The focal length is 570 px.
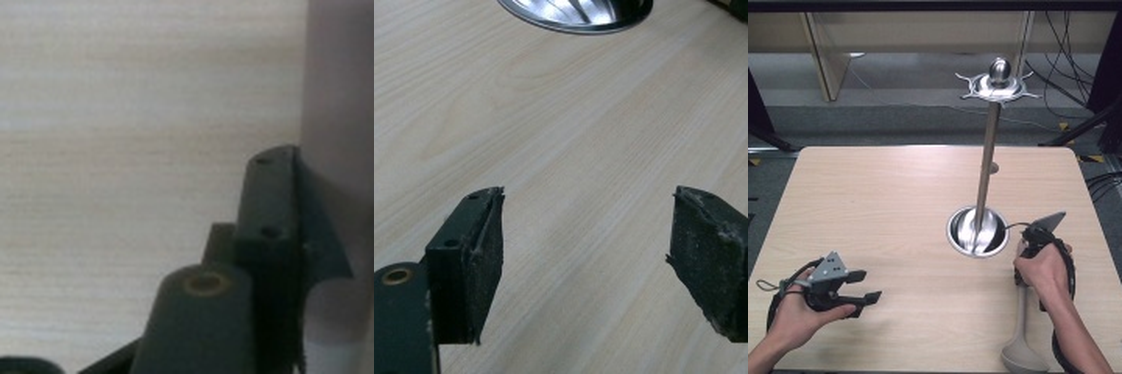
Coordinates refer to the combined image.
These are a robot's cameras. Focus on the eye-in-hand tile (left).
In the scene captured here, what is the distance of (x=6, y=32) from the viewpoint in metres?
0.129

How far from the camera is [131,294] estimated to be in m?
0.140

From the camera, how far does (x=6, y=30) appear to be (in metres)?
0.128

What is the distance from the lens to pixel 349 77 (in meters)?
0.074

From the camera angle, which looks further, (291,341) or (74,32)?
(74,32)

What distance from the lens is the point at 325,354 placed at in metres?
0.098

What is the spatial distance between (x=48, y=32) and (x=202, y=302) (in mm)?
81

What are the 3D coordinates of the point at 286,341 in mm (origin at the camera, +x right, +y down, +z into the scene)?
(13, 20, 73)

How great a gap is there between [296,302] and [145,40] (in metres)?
0.068

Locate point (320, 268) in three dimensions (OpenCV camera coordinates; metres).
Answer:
(0.020, 0.012, 0.083)

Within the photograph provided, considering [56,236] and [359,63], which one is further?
[56,236]

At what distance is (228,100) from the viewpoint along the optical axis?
11.7cm

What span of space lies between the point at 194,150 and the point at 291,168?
0.038 m

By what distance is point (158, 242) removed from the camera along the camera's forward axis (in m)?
0.133

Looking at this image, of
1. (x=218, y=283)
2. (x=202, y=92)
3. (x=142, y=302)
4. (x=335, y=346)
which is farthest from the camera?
(x=142, y=302)

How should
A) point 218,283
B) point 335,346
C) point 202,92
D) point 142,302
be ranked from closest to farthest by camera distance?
point 218,283
point 335,346
point 202,92
point 142,302

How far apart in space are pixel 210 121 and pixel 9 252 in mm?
61

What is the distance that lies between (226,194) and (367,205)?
0.044 meters

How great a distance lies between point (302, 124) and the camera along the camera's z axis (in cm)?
8.6

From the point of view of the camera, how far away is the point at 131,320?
5.61 inches

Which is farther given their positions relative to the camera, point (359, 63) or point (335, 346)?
point (335, 346)

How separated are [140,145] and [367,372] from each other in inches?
2.77

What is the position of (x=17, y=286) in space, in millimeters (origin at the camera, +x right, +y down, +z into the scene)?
(-40, 24, 149)
